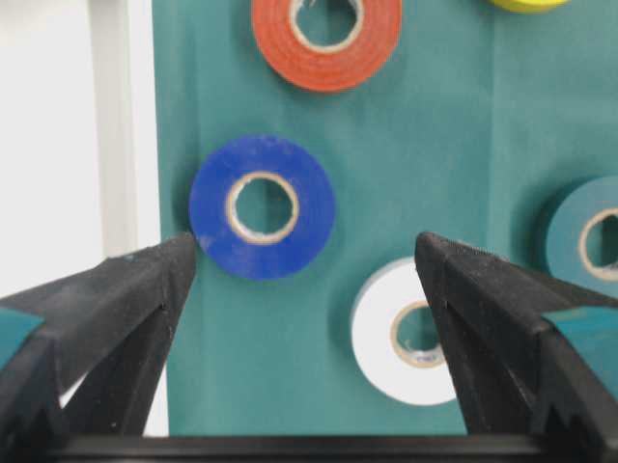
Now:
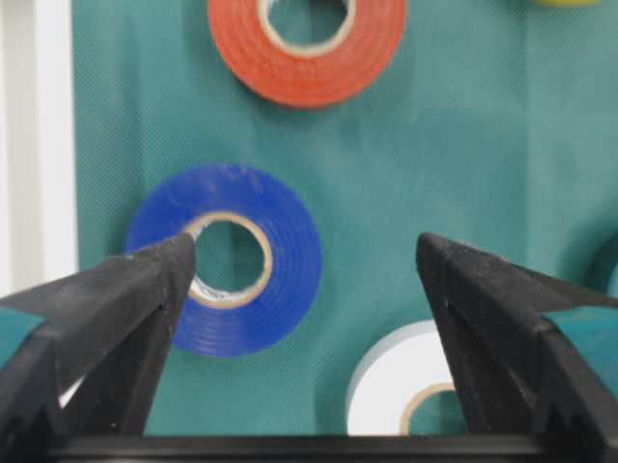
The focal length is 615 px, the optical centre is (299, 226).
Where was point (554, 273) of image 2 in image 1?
[509, 225]
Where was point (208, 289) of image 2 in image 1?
[249, 231]
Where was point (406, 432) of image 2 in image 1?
[394, 338]
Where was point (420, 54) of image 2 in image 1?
[412, 51]
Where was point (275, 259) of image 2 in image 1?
[300, 208]
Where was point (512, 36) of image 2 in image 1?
[483, 38]
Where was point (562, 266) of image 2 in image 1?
[515, 217]
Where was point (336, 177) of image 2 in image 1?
[346, 146]
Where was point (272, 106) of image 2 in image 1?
[298, 91]
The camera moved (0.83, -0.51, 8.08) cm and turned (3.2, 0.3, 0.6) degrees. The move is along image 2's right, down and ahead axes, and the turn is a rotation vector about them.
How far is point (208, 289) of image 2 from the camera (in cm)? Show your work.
Match in image 1: (249, 231)
Lens distortion: small
Corrected for the turn = (249, 231) rotated by (-3.2, -0.3, -0.6) degrees = (246, 266)
Disparity in x = 246 - 208 = 38 px
Pixels from centre = 246 - 299 = -53 px
Depth = (focal length * move right - pixels from centre * move ahead) / disparity = (615 * 0.83 - (-53) * 8.08) / 38 = (510.45 - (-428.24)) / 38 = 938.69 / 38 = 24.7 cm
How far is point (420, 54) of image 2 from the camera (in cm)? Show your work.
Match in image 1: (412, 51)
Lens distortion: small
Corrected for the turn = (412, 51) rotated by (-3.2, -0.3, -0.6) degrees = (405, 87)
Disparity in y = 87 - 54 = 33 px
Pixels from centre = 87 - 226 = -139 px
Depth = (focal length * move down - pixels from centre * move ahead) / disparity = (615 * (-0.51) - (-139) * 8.08) / 33 = (-313.65 - (-1123.12)) / 33 = 809.47 / 33 = 24.5 cm
